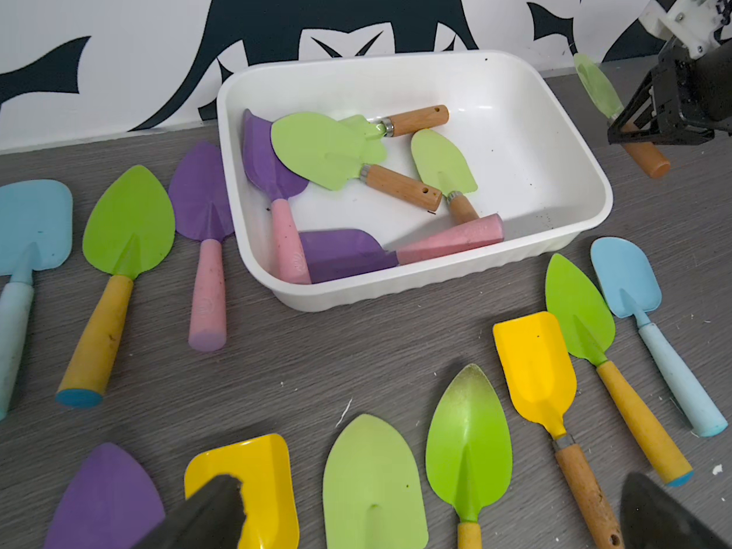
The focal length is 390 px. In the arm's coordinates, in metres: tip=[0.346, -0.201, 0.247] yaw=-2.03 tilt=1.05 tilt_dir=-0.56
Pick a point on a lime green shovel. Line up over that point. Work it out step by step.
Lime green shovel: at (370, 486)
Spot straight below the gripper: (371, 529)
Error right in the image ≈ -0.003 m
Error up in the image ≈ 0.026 m
Image right, in the arm's axes = (cos(yaw), sin(yaw)) = (cos(-2.03), sin(-2.03)) = (-0.443, -0.896)
Image up, in the arm's axes = (-sin(yaw), cos(yaw)) = (0.896, -0.443)
Move = error right * image right + error up * image up = -0.003 * (-0.443, -0.896) + 0.026 * (0.896, -0.443) = (0.025, -0.009) m
Target = tip + move = (0.346, -0.201) + (0.025, -0.009) = (0.371, -0.210) m
Distance to move = sqrt(0.025^2 + (-0.009)^2) = 0.027 m
Already lined up (within 0.02 m)? 0.027 >= 0.02, so no
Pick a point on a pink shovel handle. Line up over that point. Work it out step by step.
Pink shovel handle: at (210, 316)
Spot straight below the gripper: (371, 529)
Error right in the image ≈ -0.136 m
Error up in the image ≈ 0.133 m
Image right, in the arm's axes = (cos(yaw), sin(yaw)) = (cos(-2.03), sin(-2.03)) = (-0.443, -0.896)
Image up, in the arm's axes = (-sin(yaw), cos(yaw)) = (0.896, -0.443)
Move = error right * image right + error up * image up = -0.136 * (-0.443, -0.896) + 0.133 * (0.896, -0.443) = (0.179, 0.063) m
Target = tip + move = (0.346, -0.201) + (0.179, 0.063) = (0.525, -0.138) m
Distance to move = sqrt(0.179^2 + 0.063^2) = 0.190 m
Already lined up (within 0.02 m)? 0.190 >= 0.02, so no
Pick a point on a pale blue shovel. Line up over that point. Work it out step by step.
Pale blue shovel: at (626, 278)
Spot straight below the gripper: (371, 529)
Error right in the image ≈ 0.265 m
Error up in the image ≈ 0.222 m
Image right, in the arm's axes = (cos(yaw), sin(yaw)) = (cos(-2.03), sin(-2.03)) = (-0.443, -0.896)
Image up, in the arm's axes = (-sin(yaw), cos(yaw)) = (0.896, -0.443)
Move = error right * image right + error up * image up = 0.265 * (-0.443, -0.896) + 0.222 * (0.896, -0.443) = (0.082, -0.336) m
Target = tip + move = (0.346, -0.201) + (0.082, -0.336) = (0.428, -0.537) m
Distance to move = sqrt(0.082^2 + (-0.336)^2) = 0.346 m
Already lined up (within 0.02 m)? 0.346 >= 0.02, so no
